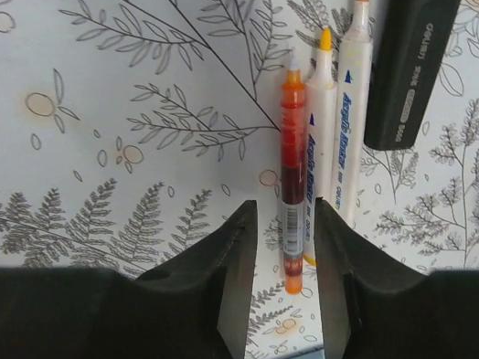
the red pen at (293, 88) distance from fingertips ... 0.05 metres
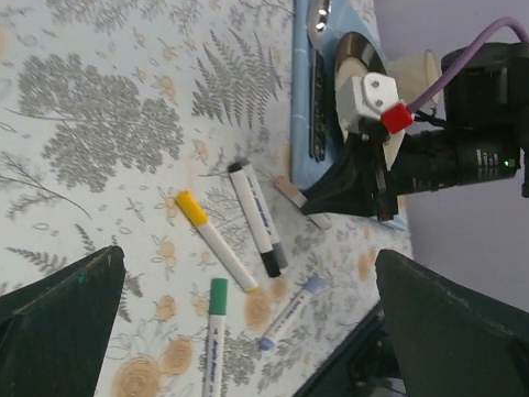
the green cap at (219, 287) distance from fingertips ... 0.22 metres
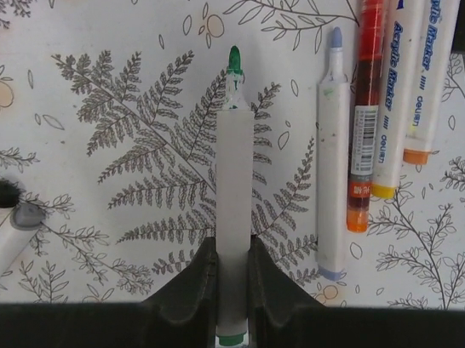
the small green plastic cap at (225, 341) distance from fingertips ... 0.04 metres
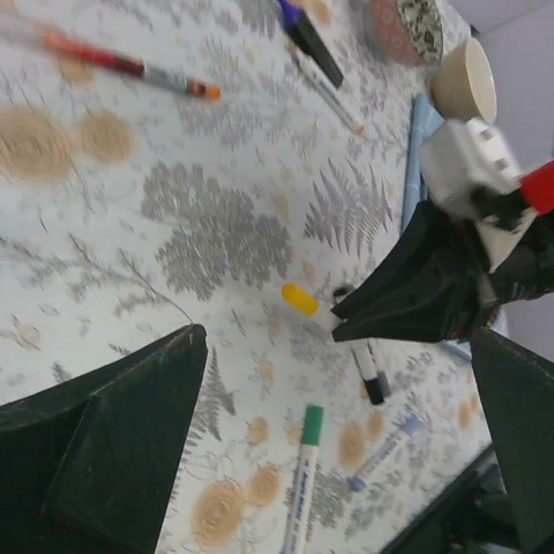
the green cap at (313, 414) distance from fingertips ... 0.23 metres
